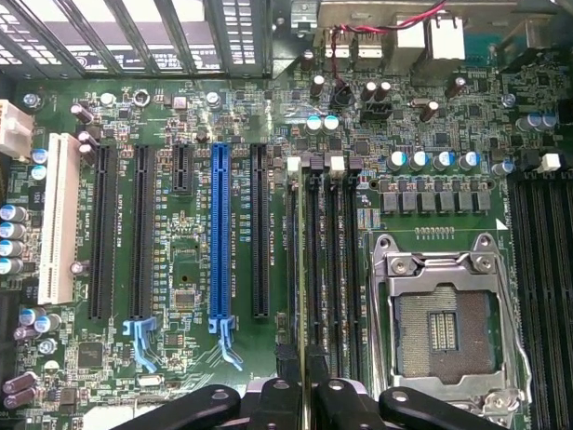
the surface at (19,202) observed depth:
19 cm
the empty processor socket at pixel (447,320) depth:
19 cm
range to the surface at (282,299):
19 cm
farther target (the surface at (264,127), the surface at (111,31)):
The surface at (264,127)
